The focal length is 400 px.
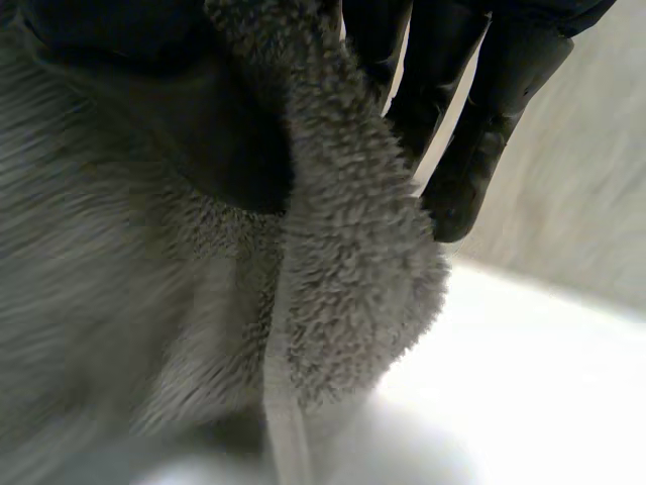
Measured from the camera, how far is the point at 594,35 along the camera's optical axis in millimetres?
497

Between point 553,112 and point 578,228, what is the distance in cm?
15.9

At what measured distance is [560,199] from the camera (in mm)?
535

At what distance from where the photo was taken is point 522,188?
0.56 metres

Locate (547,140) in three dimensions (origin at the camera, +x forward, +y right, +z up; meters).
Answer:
(0.537, 0.310, 0.134)

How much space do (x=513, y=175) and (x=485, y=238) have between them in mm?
100

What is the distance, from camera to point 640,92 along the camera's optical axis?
477 millimetres

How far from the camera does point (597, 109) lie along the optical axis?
1.649 feet

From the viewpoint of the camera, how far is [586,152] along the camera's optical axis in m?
0.51

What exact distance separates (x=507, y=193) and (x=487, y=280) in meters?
0.13

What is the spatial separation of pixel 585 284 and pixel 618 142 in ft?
0.61

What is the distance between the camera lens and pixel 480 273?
1.887 ft

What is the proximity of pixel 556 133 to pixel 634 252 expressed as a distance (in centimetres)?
17.9

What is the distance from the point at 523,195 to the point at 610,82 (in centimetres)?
16.8

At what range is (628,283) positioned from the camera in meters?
0.50

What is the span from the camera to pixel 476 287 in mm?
512

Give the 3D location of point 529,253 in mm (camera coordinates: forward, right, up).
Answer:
(562, 298, -20)

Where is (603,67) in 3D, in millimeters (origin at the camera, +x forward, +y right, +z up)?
(495, 357, 216)
